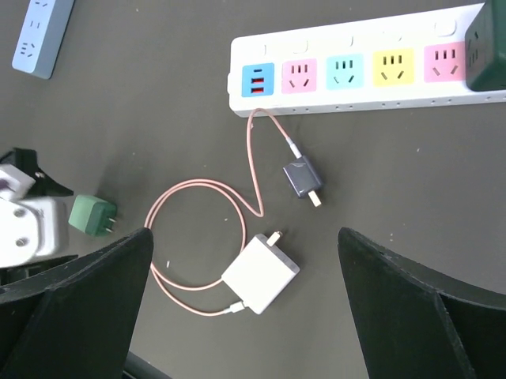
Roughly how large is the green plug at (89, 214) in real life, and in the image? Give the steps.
True span ≈ 5.2 cm
Edges: (72, 209), (114, 223)
Apparent span = √((114 − 72)² + (223 − 209)²) = 44 px
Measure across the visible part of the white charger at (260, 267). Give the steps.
True span ≈ 5.2 cm
Edges: (242, 251), (283, 288)
Apparent span = √((283 − 242)² + (288 − 251)²) = 55 px
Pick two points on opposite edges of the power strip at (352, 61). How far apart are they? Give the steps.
True span ≈ 21.1 cm
Edges: (230, 70), (464, 54)
Apparent span = √((464 − 230)² + (70 − 54)²) = 235 px
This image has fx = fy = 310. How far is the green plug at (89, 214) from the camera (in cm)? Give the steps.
Depth = focal length × true span ÷ apparent span = 310 × 5.2 ÷ 44 = 36.6 cm
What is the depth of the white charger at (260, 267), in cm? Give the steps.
Depth = focal length × true span ÷ apparent span = 310 × 5.2 ÷ 55 = 29.3 cm
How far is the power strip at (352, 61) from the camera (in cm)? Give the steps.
Depth = focal length × true span ÷ apparent span = 310 × 21.1 ÷ 235 = 27.8 cm
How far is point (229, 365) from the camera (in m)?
0.332
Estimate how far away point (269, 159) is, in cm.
33.4
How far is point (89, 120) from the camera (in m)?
0.411
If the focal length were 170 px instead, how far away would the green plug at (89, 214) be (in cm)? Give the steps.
Depth = focal length × true span ÷ apparent span = 170 × 5.2 ÷ 44 = 20.1 cm
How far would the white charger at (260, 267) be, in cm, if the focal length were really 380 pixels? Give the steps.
Depth = focal length × true span ÷ apparent span = 380 × 5.2 ÷ 55 = 35.9 cm
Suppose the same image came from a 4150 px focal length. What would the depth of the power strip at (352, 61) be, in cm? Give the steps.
Depth = focal length × true span ÷ apparent span = 4150 × 21.1 ÷ 235 = 372.6 cm
